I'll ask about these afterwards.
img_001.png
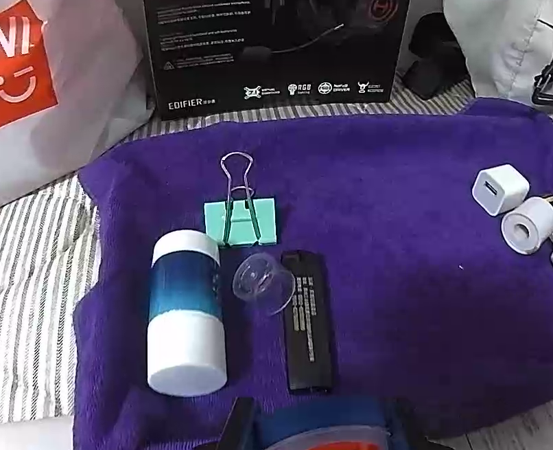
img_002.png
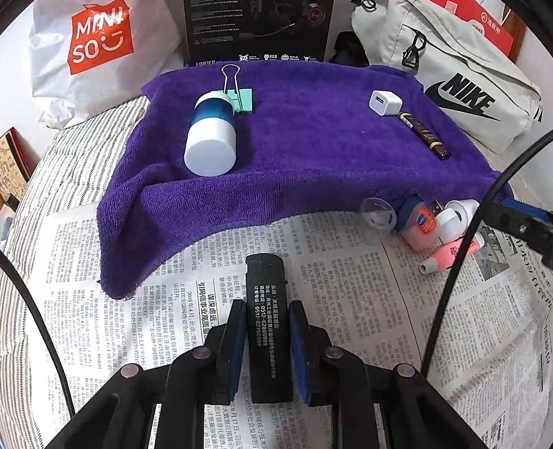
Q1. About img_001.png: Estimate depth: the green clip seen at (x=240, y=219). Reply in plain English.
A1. It's 24.5 centimeters away.

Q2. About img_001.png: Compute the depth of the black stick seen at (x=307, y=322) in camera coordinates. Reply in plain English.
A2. About 19.9 centimeters from the camera.

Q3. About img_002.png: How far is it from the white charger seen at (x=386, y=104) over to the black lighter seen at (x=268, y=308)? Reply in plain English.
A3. My estimate is 25.2 centimeters.

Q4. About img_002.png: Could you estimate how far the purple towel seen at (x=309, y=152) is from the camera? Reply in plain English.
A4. 18.8 centimeters, roughly.

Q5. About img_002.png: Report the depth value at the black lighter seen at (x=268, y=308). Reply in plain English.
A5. Roughly 11.3 centimeters.

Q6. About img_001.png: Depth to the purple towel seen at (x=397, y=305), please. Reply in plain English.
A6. The purple towel seen at (x=397, y=305) sits about 21.7 centimeters away.

